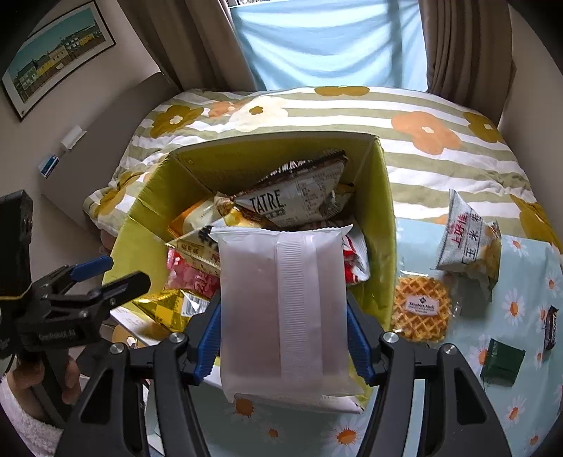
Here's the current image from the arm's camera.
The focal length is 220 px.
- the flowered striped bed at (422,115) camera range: 25.1 inches
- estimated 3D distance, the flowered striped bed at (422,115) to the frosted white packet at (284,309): 37.8 inches
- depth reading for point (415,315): 7.7 inches
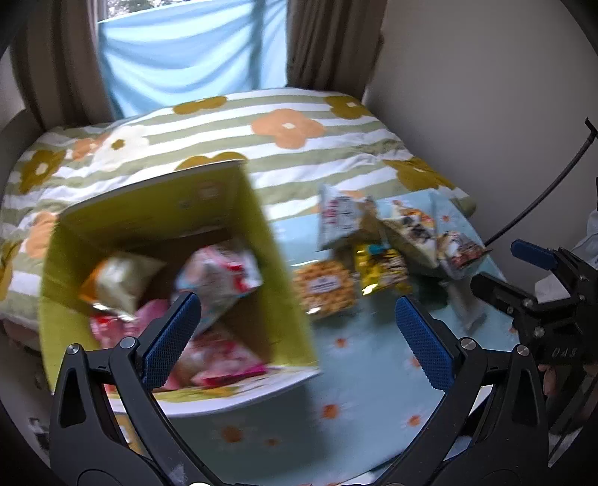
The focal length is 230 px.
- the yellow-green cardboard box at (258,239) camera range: 10.1 inches
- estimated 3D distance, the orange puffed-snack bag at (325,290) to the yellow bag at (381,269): 3.4 inches
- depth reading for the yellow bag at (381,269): 12.4 inches
